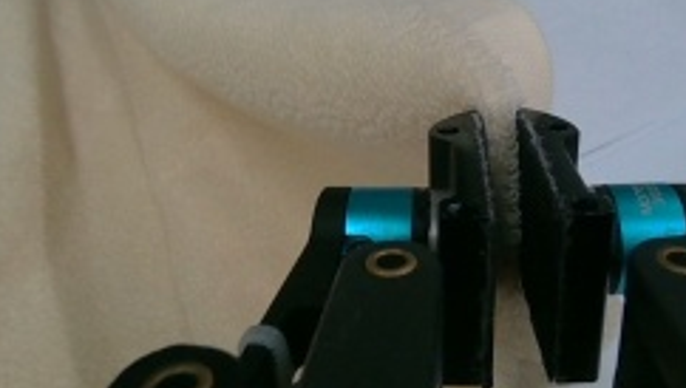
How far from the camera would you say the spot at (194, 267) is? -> About 22.8 cm.
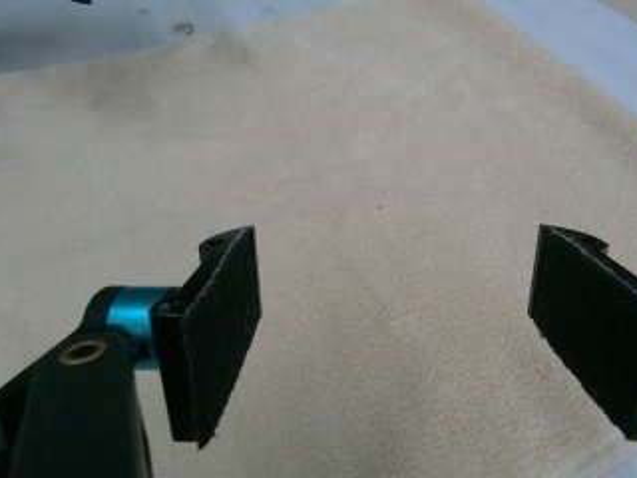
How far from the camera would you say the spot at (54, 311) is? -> About 20.4 cm.
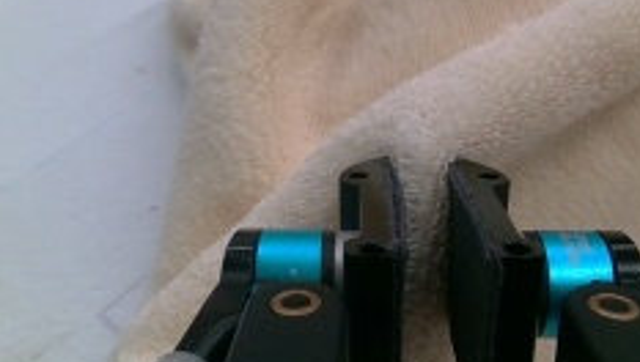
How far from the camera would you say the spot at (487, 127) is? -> About 12.7 cm.
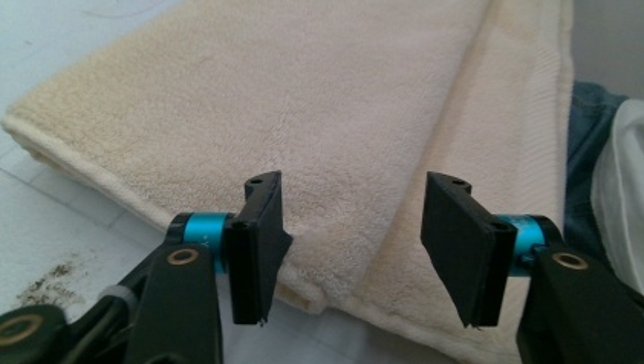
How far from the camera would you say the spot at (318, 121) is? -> About 16.7 cm.
